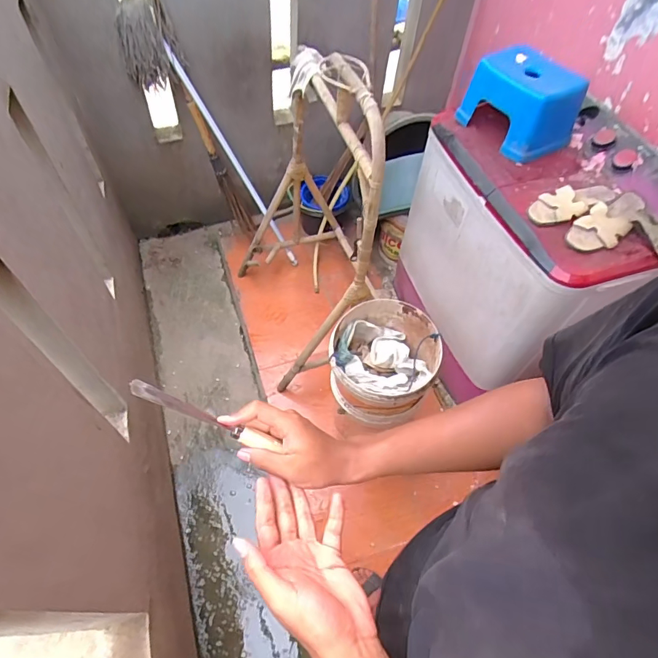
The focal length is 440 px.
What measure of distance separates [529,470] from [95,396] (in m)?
1.039

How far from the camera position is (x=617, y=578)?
0.205m

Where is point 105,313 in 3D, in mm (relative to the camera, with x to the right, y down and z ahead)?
(-642, -44, 1229)

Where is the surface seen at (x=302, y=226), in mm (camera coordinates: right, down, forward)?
(-131, -479, 2094)

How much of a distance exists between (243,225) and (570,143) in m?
1.384

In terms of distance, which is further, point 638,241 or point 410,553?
point 638,241

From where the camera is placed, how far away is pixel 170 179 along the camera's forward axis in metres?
1.949

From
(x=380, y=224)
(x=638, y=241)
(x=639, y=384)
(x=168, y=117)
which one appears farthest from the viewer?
(x=380, y=224)

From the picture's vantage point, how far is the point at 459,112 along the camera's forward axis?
1382 millimetres

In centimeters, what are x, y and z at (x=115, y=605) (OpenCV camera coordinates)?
(-38.5, 49.8, 74.5)

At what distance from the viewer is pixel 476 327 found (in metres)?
1.373

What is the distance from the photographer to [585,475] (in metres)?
0.246

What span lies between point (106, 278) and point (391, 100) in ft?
5.000

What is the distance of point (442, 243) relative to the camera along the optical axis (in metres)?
1.530

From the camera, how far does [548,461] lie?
27.9 cm

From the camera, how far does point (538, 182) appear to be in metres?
1.207

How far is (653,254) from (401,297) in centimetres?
102.6

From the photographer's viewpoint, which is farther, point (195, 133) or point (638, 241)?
point (195, 133)

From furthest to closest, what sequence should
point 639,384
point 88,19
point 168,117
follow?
point 168,117, point 88,19, point 639,384

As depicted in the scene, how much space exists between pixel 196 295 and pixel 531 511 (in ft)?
6.295

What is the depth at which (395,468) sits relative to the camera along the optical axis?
49.6 cm

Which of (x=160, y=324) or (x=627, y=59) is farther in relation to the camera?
(x=160, y=324)

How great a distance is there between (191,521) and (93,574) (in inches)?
31.44
